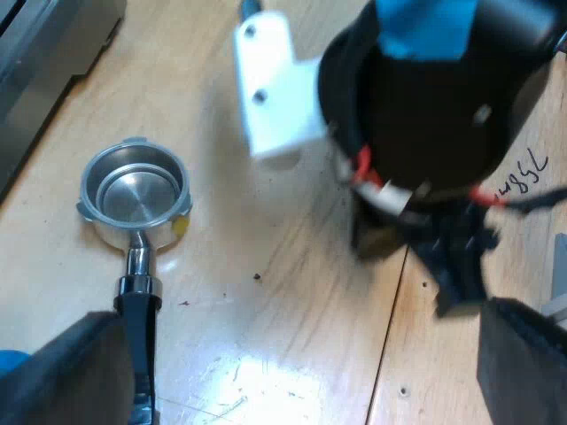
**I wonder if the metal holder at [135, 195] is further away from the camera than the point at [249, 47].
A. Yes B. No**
A

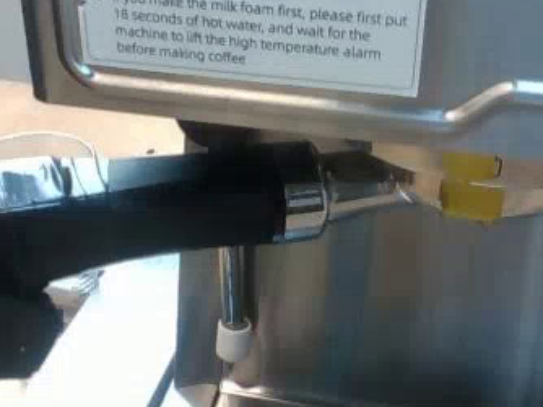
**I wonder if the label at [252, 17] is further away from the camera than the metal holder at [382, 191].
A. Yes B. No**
B

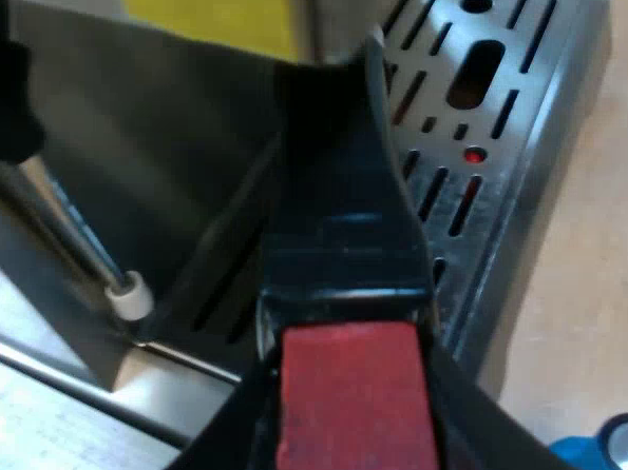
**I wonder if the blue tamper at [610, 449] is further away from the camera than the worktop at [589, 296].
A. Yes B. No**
B

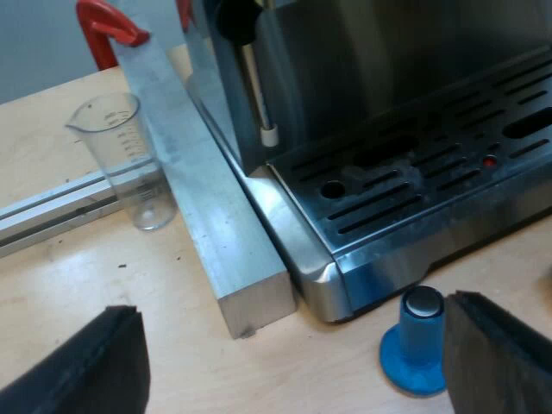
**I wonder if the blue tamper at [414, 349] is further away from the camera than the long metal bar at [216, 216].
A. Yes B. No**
B

